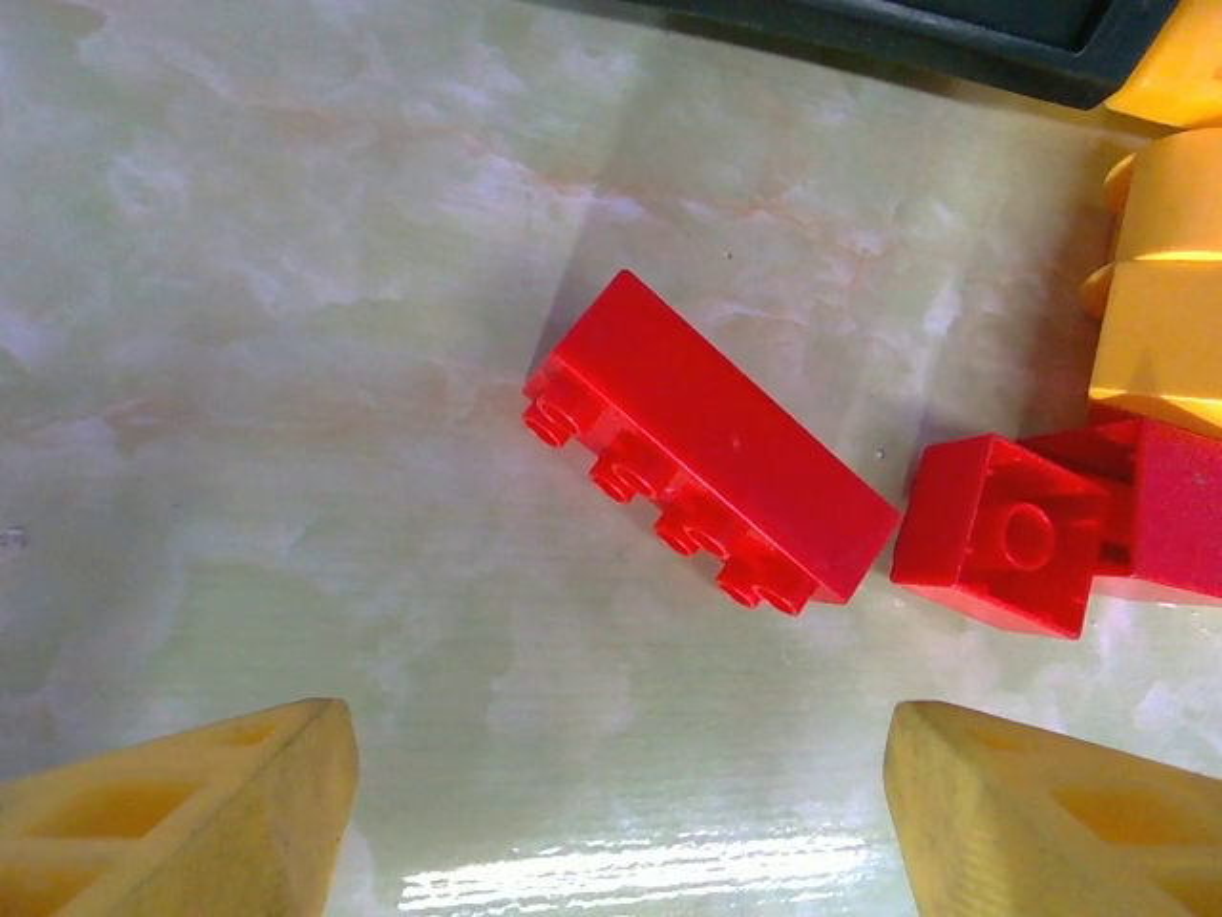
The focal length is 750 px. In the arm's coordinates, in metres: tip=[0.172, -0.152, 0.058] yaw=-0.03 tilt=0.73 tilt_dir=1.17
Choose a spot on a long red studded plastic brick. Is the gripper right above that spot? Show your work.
Long red studded plastic brick: pixel (707, 469)
Spot straight below the gripper: (541, 656)
Error right in the picture ≈ 0.019 m
Error up in the picture ≈ 0.032 m
Picture right, in the arm's axes = (cos(yaw), sin(yaw)) = (cos(-0.03), sin(-0.03)) = (1.000, -0.030)
Picture up, in the arm's axes = (-sin(yaw), cos(yaw)) = (0.030, 1.000)
Move = error right × picture right + error up × picture up = 0.019 × (1.000, -0.030) + 0.032 × (0.030, 1.000) = (0.020, 0.031) m
Goal = tip + move = (0.172, -0.152) + (0.020, 0.031) = (0.192, -0.121) m
Length of the move = √(0.020² + 0.031²) = 0.037 m
Lined up (within 0.02 m)? 0.037 ≥ 0.02, so no
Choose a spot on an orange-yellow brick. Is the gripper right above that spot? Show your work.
Orange-yellow brick: pixel (1165, 287)
Spot straight below the gripper: (541, 656)
Error right in the picture ≈ 0.124 m
Error up in the picture ≈ 0.076 m
Picture right, in the arm's axes = (cos(yaw), sin(yaw)) = (cos(-0.03), sin(-0.03)) = (1.000, -0.030)
Picture up, in the arm's axes = (-sin(yaw), cos(yaw)) = (0.030, 1.000)
Move = error right × picture right + error up × picture up = 0.124 × (1.000, -0.030) + 0.076 × (0.030, 1.000) = (0.126, 0.072) m
Goal = tip + move = (0.172, -0.152) + (0.126, 0.072) = (0.298, -0.080) m
Length of the move = √(0.126² + 0.072²) = 0.145 m
Lined up (within 0.02 m)? 0.145 ≥ 0.02, so no
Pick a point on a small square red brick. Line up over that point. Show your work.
Small square red brick: pixel (1003, 537)
Spot straight below the gripper: (541, 656)
Error right in the picture ≈ 0.085 m
Error up in the picture ≈ 0.023 m
Picture right, in the arm's axes = (cos(yaw), sin(yaw)) = (cos(-0.03), sin(-0.03)) = (1.000, -0.030)
Picture up, in the arm's axes = (-sin(yaw), cos(yaw)) = (0.030, 1.000)
Move = error right × picture right + error up × picture up = 0.085 × (1.000, -0.030) + 0.023 × (0.030, 1.000) = (0.086, 0.020) m
Goal = tip + move = (0.172, -0.152) + (0.086, 0.020) = (0.258, -0.132) m
Length of the move = √(0.086² + 0.020²) = 0.088 m
Lined up before the move (within 0.02 m)? 0.088 ≥ 0.02, so no
